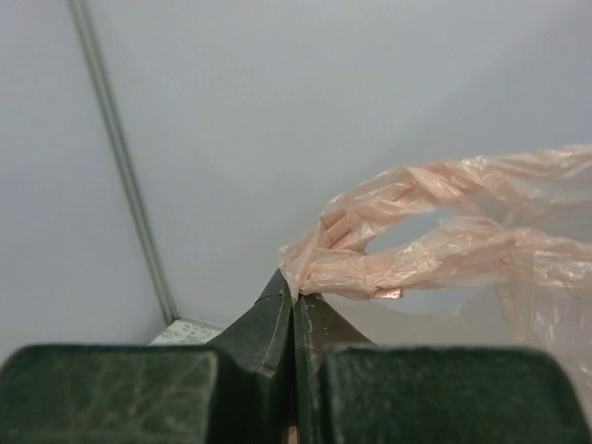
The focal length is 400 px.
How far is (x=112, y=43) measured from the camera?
86.0 centimetres

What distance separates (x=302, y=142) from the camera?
76.6 centimetres

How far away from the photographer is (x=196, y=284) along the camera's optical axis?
1.082 m

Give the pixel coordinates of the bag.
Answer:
[473, 240]

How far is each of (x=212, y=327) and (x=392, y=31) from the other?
83.4 cm

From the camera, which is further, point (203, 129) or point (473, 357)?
point (203, 129)

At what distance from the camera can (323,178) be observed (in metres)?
0.780

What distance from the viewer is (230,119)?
813 millimetres

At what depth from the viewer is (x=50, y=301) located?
2.825 ft

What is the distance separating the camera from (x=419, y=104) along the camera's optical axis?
0.647 metres

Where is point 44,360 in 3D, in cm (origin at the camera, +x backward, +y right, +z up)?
(-3.3, -2.1, -1.2)

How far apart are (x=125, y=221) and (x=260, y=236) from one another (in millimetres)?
373

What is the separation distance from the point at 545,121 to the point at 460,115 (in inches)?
4.66

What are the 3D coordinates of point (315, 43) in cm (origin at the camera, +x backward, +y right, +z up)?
(-67.5, 3.3, 30.1)

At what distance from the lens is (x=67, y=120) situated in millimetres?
851

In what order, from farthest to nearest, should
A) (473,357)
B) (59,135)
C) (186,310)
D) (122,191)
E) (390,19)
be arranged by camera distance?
(186,310)
(122,191)
(59,135)
(390,19)
(473,357)

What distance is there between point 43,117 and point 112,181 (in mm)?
212
